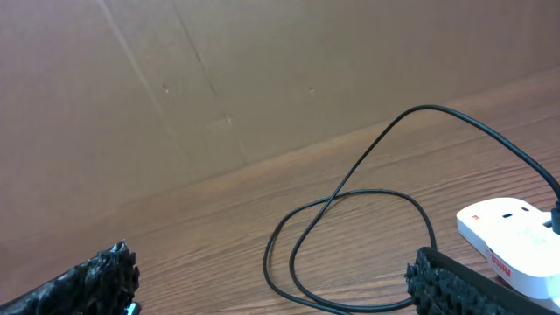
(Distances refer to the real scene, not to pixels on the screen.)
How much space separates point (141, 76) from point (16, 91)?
0.992 feet

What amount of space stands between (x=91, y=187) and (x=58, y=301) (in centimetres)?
80.2

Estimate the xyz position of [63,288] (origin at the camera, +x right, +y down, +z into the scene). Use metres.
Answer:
(-0.049, 0.030, 0.064)

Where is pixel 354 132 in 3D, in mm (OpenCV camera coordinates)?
(166, -51, 610)

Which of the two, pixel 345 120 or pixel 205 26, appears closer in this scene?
pixel 205 26

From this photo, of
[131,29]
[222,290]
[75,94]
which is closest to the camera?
[222,290]

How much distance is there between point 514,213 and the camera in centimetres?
26.7

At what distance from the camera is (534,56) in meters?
0.539

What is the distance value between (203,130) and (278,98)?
18.8 centimetres

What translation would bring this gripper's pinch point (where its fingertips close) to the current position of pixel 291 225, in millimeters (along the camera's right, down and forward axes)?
(21, 66, 321)

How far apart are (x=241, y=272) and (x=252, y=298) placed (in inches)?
1.91

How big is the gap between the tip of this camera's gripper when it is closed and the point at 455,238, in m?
0.280

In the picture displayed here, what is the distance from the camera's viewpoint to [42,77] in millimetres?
620

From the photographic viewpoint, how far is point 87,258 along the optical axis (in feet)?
1.838

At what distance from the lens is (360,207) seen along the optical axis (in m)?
0.394

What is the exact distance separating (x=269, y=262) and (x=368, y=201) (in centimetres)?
16.0

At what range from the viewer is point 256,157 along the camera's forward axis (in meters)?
0.663

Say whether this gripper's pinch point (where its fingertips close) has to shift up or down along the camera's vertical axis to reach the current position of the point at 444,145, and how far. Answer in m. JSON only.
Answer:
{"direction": "up", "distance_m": 0.052}

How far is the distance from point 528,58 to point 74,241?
1.035 meters

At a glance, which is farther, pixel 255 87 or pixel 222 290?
pixel 255 87

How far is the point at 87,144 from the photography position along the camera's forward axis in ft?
2.235

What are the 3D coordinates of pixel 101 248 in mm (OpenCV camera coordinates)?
(-358, 188, 571)

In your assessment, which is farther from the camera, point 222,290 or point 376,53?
point 376,53

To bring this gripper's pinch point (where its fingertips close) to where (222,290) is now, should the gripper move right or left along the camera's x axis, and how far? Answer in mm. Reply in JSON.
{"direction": "left", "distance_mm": 68}

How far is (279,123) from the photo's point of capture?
2.058ft

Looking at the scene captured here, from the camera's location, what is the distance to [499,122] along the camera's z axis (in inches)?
17.73

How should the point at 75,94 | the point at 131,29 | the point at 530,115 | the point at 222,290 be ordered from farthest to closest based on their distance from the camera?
the point at 75,94 > the point at 131,29 > the point at 530,115 > the point at 222,290
